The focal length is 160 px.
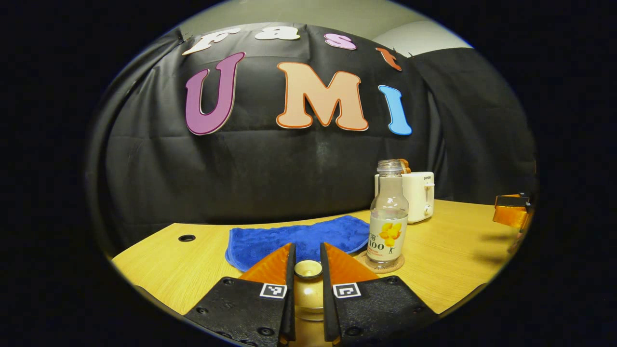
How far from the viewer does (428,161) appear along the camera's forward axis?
631 millimetres

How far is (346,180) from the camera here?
0.537 metres

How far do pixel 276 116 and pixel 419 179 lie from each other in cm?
47.8

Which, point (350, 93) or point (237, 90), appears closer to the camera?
point (237, 90)

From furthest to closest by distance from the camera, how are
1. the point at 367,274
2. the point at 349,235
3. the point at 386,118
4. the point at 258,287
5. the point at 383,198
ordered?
the point at 386,118, the point at 349,235, the point at 383,198, the point at 367,274, the point at 258,287

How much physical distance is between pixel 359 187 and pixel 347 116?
11.85 inches

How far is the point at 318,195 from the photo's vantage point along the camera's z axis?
52.1 cm

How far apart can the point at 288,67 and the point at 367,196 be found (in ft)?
2.047

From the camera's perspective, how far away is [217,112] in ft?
1.216

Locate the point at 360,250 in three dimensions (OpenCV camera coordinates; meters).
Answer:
(0.106, 0.171, 0.270)

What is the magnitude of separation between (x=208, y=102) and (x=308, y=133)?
1.224 ft

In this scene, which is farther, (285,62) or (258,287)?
(285,62)

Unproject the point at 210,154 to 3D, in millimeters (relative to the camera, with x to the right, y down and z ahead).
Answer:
(-319, -83, 429)

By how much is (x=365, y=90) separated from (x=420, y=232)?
62.3 cm

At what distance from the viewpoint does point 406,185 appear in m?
0.367

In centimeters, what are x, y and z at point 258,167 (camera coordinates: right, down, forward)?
(-15.9, -3.5, 46.8)

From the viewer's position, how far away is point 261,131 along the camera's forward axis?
0.455 metres

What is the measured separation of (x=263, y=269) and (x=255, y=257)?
17.2 cm

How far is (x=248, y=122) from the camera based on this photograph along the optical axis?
1.446ft

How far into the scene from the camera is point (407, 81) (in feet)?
1.957

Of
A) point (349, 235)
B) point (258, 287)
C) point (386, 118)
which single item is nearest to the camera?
point (258, 287)

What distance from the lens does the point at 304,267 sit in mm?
122
